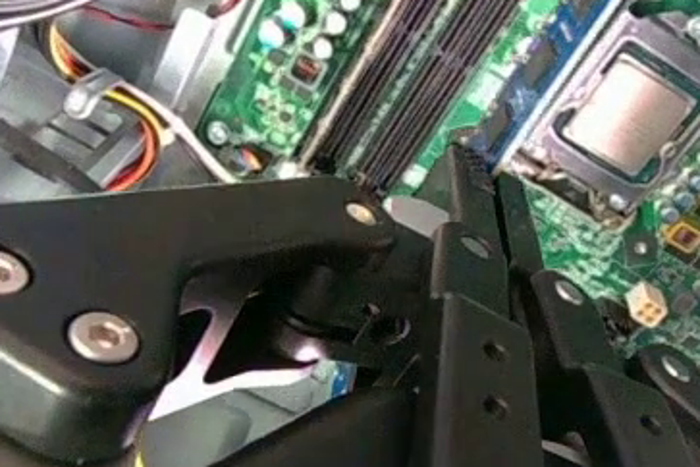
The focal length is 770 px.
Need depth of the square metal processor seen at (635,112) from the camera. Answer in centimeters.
approximately 24.4 cm
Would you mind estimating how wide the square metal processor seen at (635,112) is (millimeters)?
approximately 30 mm
